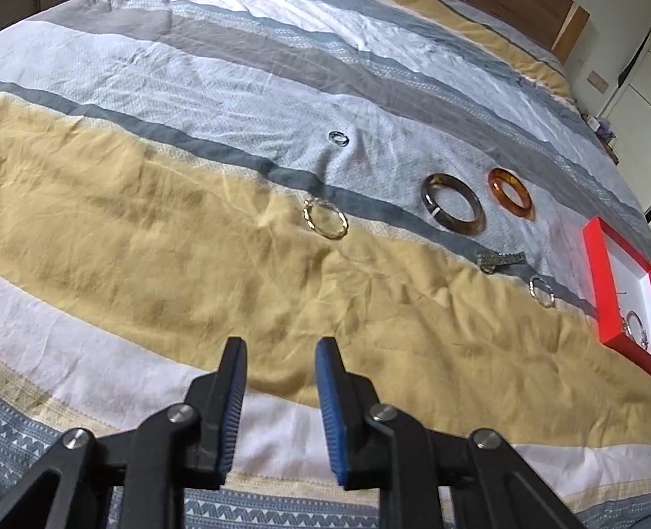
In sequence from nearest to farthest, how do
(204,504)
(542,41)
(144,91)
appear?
(204,504) < (144,91) < (542,41)

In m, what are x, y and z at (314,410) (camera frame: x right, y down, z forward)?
(-0.005, 0.089, 0.201)

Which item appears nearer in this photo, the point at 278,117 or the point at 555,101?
the point at 278,117

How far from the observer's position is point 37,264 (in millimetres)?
179

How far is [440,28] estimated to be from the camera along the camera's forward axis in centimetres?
98.6

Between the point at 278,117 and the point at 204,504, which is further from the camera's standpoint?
the point at 278,117

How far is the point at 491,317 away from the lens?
281mm

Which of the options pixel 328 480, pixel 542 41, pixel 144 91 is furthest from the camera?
pixel 542 41

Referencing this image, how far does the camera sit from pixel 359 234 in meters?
0.292

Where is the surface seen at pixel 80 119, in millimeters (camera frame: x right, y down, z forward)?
(-230, -141, 252)

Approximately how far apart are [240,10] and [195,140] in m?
0.477

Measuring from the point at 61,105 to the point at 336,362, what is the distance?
14.31 inches

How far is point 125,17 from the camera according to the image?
413mm

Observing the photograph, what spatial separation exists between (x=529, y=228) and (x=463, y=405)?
27.3cm

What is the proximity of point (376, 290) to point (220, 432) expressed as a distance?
0.190 meters

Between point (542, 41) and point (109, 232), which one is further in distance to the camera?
point (542, 41)

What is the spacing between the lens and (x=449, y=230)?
12.99 inches

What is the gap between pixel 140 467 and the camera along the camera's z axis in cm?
5.5

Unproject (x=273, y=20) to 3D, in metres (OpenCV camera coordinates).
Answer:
(-0.087, -0.476, 0.554)

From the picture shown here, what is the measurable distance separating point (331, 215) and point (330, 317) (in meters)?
0.097

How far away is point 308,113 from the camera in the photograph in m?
0.365

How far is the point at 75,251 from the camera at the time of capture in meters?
0.195

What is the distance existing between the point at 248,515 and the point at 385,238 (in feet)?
0.768
